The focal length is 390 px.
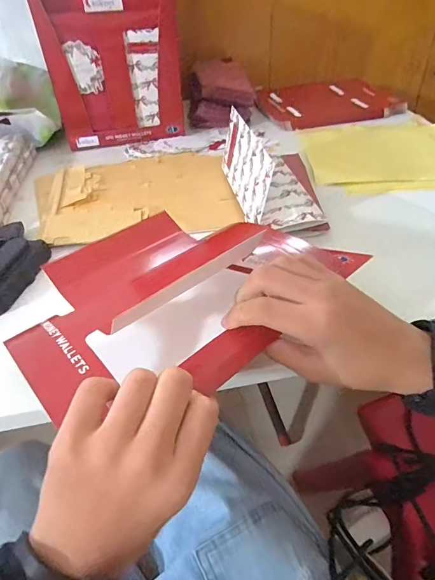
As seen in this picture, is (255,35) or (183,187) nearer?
(183,187)

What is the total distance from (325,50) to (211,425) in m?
0.989

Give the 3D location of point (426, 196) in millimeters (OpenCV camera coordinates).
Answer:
(266, -119, 493)

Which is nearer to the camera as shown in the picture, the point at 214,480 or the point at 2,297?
the point at 214,480

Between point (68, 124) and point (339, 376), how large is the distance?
1.996ft

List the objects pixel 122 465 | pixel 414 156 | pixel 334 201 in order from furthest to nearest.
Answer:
pixel 414 156, pixel 334 201, pixel 122 465

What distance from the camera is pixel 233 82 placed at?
704 millimetres

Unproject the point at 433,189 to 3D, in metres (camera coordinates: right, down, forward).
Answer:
(0.280, -0.130, 0.503)

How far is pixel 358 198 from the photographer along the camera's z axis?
51.6 centimetres

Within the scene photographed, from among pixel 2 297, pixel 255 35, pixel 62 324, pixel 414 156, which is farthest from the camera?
pixel 255 35

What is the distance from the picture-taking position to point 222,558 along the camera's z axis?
0.319 m

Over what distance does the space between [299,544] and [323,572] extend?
0.092ft

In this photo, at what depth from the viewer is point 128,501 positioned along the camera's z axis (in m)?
0.172

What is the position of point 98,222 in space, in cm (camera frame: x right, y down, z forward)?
(-15.0, -8.4, 48.7)

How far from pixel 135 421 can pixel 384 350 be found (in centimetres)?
15.1

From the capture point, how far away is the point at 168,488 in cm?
17.5

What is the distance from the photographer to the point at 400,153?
63.5cm

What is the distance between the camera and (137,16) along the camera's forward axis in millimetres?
578

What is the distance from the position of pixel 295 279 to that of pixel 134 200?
0.345 m

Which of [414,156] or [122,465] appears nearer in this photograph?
[122,465]

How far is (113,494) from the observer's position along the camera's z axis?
0.563ft

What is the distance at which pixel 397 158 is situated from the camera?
62.7 cm

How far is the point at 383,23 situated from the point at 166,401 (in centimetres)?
105.2
